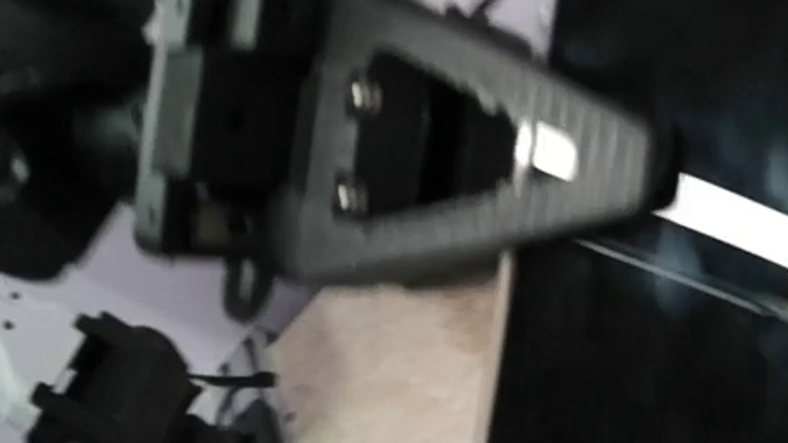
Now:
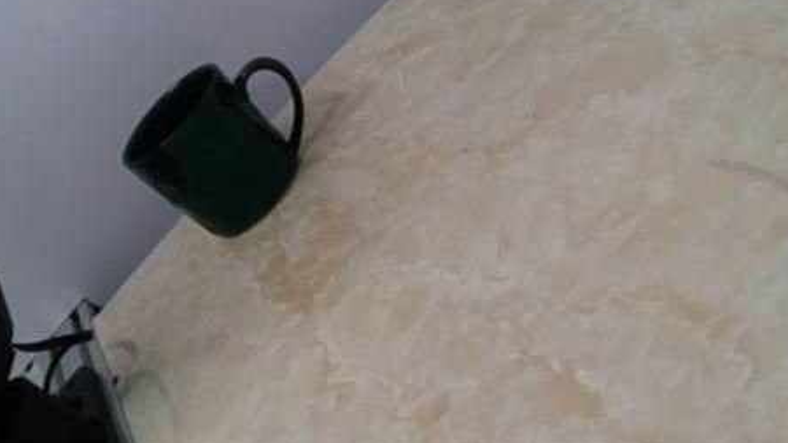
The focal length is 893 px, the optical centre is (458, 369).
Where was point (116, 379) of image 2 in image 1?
[290, 416]
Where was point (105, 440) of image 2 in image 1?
out of view
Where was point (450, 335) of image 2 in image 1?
hidden
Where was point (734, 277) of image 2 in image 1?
out of view
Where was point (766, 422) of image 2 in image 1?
out of view
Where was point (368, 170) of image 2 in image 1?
hidden
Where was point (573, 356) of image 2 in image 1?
out of view
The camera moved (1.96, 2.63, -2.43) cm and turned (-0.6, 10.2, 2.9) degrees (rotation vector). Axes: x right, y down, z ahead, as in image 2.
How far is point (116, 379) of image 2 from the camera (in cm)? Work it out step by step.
Match in image 1: (290, 416)
Lens distortion: too large to triangulate
Estimated depth ~ 58.5 cm
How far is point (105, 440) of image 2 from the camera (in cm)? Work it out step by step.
Match in image 1: out of view, so can't triangulate
Estimated depth ~ 51.9 cm
